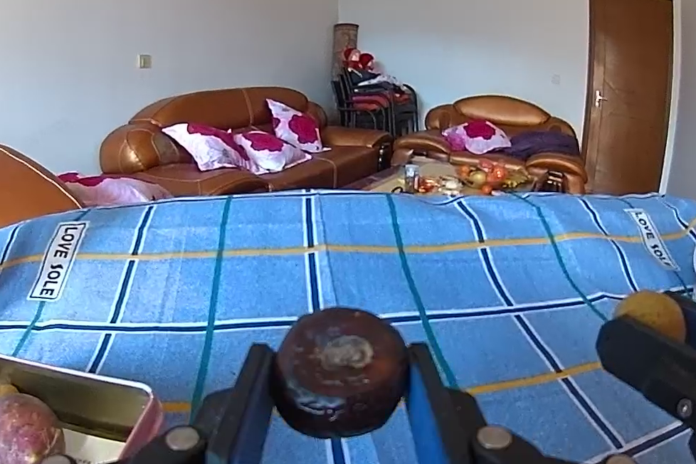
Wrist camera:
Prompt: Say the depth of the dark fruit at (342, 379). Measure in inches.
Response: roughly 4.1 in

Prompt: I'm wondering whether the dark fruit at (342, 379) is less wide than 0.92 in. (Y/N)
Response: N

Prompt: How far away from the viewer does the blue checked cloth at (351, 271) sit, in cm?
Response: roughly 35.3 cm

